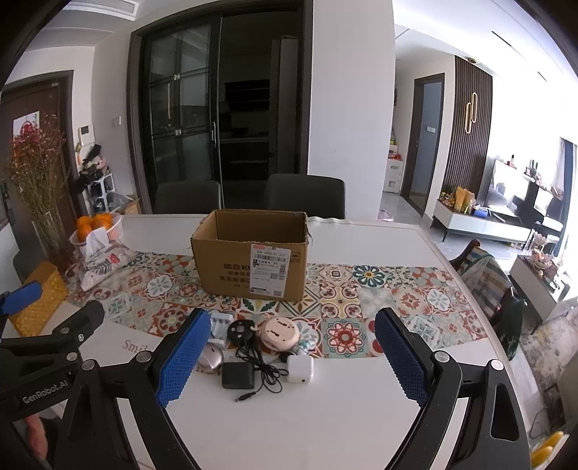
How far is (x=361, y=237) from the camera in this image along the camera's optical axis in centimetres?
74.5

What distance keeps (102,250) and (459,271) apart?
1191mm

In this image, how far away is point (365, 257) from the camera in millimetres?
643

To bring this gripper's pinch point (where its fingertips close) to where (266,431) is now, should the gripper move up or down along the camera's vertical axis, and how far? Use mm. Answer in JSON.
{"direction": "down", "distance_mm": 239}

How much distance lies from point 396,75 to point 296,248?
423.7 cm

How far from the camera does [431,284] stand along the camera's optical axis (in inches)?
21.01

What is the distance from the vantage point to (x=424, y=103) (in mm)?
2582

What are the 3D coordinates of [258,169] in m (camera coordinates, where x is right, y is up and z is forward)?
(-0.538, 1.287, 3.405)

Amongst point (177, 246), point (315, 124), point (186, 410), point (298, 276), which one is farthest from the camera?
point (315, 124)

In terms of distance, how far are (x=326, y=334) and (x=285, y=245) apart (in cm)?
19.3

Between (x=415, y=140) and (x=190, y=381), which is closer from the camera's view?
(x=190, y=381)

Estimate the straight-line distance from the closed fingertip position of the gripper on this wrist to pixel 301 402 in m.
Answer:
0.27

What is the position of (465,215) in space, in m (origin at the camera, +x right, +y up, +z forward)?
(2.011, 0.387, 1.999)

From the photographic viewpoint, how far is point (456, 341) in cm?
36.8

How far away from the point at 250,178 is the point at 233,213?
3.19 m

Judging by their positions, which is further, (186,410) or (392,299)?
(392,299)

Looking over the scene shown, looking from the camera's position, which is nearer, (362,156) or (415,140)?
(362,156)

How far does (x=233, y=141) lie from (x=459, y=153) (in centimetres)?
323.4

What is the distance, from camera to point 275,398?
30.2cm

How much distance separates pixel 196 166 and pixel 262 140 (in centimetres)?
176.7

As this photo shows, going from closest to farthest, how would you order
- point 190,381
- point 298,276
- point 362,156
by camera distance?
point 190,381 < point 298,276 < point 362,156

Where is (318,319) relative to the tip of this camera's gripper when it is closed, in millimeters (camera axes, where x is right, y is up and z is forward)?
(53, -111, 319)

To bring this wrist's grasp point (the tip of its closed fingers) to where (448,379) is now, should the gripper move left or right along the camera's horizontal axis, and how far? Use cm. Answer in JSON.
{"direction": "right", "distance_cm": 5.6}

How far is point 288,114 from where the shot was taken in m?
1.52

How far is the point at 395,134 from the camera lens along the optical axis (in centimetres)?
331.7

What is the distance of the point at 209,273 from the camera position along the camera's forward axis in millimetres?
453

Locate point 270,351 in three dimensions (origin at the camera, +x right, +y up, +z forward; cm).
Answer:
(-4.0, -18.9, 38.1)
